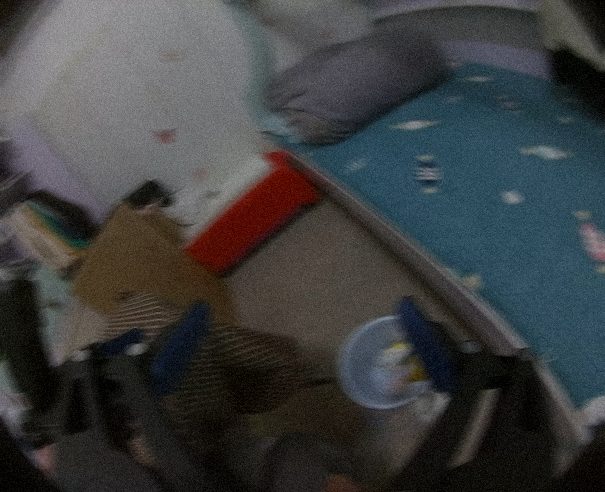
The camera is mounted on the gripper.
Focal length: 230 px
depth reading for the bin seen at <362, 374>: 0.628 m
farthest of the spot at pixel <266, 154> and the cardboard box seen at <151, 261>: the spot at pixel <266, 154>
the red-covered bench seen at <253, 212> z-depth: 1.253 m
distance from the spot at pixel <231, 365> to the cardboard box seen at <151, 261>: 0.771 m
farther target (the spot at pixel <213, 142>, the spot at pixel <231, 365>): the spot at pixel <213, 142>
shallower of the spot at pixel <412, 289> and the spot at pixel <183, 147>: the spot at pixel <412, 289>
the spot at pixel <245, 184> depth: 1.208 m
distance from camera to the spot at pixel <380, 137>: 0.774 m
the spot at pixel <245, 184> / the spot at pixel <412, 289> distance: 0.957 m
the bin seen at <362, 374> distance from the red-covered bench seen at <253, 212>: 0.961 m
